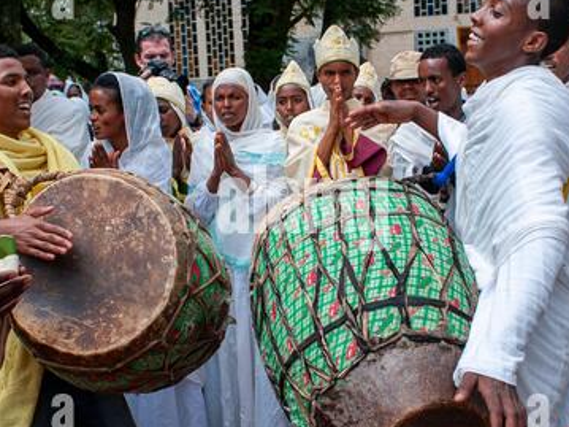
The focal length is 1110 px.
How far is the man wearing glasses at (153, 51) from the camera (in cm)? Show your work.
Edges: (155, 24), (155, 76)
Real span: about 38.4 cm
Span in the image = 76 - 24 = 52 px
Distance from the camera = focal length * real span / span in the image = 1110 * 38.4 / 52 = 819.7 cm
